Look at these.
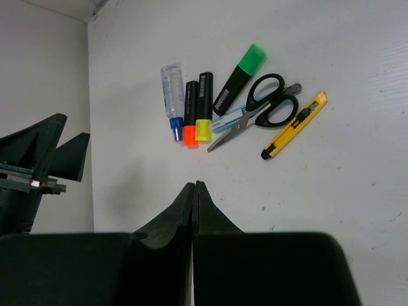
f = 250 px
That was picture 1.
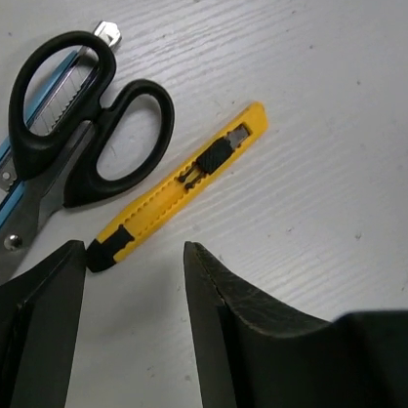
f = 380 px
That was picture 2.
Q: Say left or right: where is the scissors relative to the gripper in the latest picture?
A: Left.
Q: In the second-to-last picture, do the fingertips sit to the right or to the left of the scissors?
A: Left.
